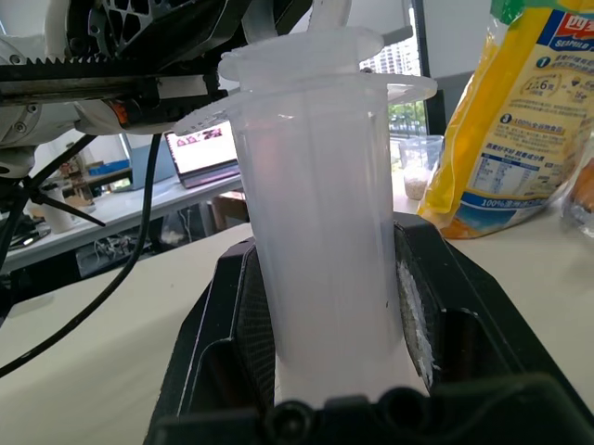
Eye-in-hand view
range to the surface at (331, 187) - 0.07 m
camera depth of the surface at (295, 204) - 0.08 m
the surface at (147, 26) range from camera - 0.10 m
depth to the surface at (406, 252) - 0.08 m
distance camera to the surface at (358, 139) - 0.07 m
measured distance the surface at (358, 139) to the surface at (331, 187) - 0.01 m
